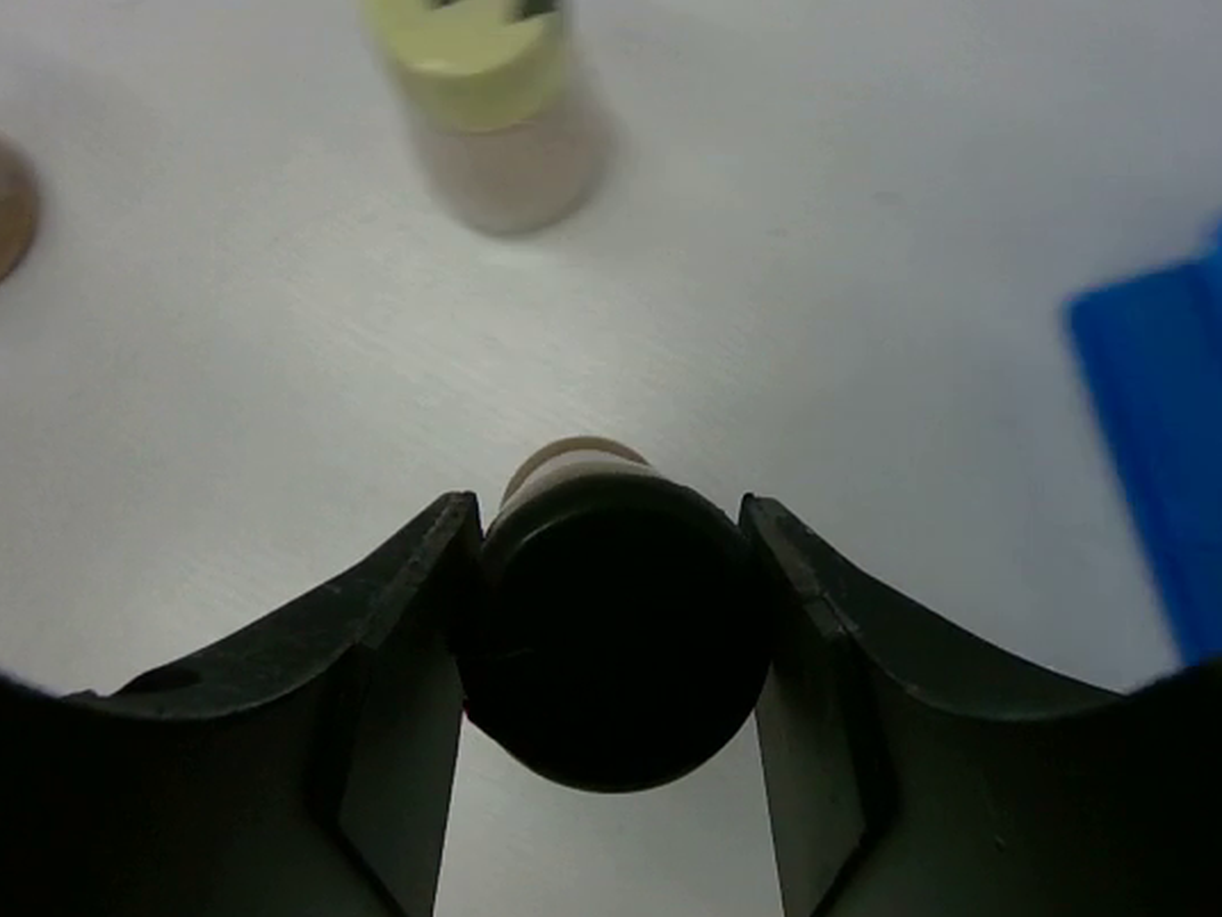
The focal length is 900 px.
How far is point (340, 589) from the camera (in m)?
0.10
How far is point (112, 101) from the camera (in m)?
0.31
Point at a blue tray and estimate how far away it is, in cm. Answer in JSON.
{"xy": [1211, 356], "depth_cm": 23.4}
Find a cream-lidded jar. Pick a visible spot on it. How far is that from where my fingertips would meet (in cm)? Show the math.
Where the fingertips would meet: at (607, 515), depth ≈ 14.9 cm
Cream-lidded jar: at (466, 17), depth ≈ 20.1 cm
Forward = object depth - fingertip depth = 20.1 - 14.9 = 5.2 cm
Right of the fingertips ≈ -3.2 cm
Down from the fingertips ≈ -10.4 cm
Total distance = √(forward² + right² + down²) = √(5.2² + (-3.2)² + (-10.4)²) = 12.1 cm
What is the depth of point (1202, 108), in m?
0.31
